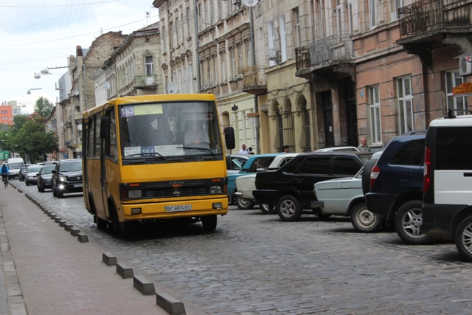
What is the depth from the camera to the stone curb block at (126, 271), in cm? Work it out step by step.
Edges: (115, 265), (134, 275)
Physical size across the view ≈ 27.1 cm
Apparent size = √((134 − 115)² + (275 − 265)²) = 21 px
Focal length ≈ 850 px
Depth = focal length × physical size ÷ apparent size = 850 × 27.1 ÷ 21 = 1096.9 cm
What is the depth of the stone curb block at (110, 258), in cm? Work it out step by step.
Edges: (102, 259), (117, 259)
Physical size across the view ≈ 22.6 cm
Apparent size = 117 − 102 = 15 px
Depth = focal length × physical size ÷ apparent size = 850 × 22.6 ÷ 15 = 1280.7 cm
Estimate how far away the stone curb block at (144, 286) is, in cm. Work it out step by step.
Edges: (133, 277), (155, 293)
Physical size across the view ≈ 31.6 cm
Apparent size = √((155 − 133)² + (293 − 277)²) = 27 px
Depth = focal length × physical size ÷ apparent size = 850 × 31.6 ÷ 27 = 994.8 cm
